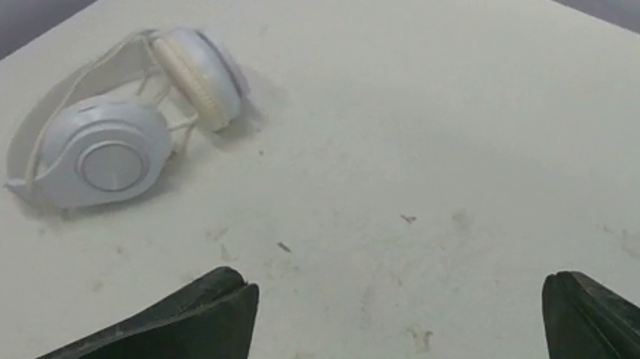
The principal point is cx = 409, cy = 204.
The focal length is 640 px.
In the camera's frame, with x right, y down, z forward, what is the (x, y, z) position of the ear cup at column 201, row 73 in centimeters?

-16.0, -9.9, 48.6

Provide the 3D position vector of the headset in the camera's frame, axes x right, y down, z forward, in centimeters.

-22.4, -4.0, 44.8

